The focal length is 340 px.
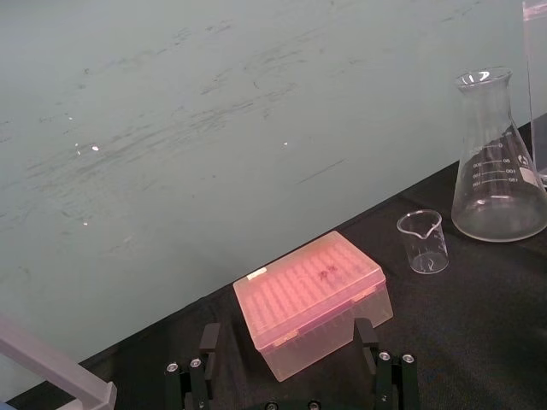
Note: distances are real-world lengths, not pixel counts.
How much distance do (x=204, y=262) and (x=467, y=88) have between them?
0.518 meters

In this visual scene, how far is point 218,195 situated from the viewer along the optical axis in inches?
24.65

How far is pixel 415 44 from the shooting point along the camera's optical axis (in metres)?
0.665

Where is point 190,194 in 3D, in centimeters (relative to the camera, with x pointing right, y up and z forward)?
(-15.5, 2.0, 61.0)

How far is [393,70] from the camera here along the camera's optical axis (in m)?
0.665

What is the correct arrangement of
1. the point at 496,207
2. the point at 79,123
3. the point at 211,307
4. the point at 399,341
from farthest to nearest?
the point at 79,123
the point at 211,307
the point at 496,207
the point at 399,341

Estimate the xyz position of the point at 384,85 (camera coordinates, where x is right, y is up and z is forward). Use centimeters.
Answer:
(21.3, 23.6, 66.7)

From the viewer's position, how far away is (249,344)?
33.2 centimetres

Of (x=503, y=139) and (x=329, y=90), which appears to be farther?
(x=329, y=90)

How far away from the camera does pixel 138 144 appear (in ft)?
1.836

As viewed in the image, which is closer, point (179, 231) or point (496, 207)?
point (496, 207)

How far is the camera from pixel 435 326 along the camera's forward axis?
263 millimetres

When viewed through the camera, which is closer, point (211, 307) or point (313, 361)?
point (313, 361)

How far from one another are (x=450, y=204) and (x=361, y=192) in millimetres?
324

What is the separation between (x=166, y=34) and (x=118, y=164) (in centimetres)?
22.1

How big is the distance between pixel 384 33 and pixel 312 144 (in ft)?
0.818

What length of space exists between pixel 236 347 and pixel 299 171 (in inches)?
15.71

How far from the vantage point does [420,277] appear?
1.033 ft

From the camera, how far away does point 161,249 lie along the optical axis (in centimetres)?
62.3

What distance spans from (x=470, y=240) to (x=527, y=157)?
0.089m

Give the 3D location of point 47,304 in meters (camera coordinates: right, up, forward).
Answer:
(-0.403, -0.175, 0.591)

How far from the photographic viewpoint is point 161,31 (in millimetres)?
526

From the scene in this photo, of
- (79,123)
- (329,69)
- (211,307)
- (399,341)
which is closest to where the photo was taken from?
(399,341)
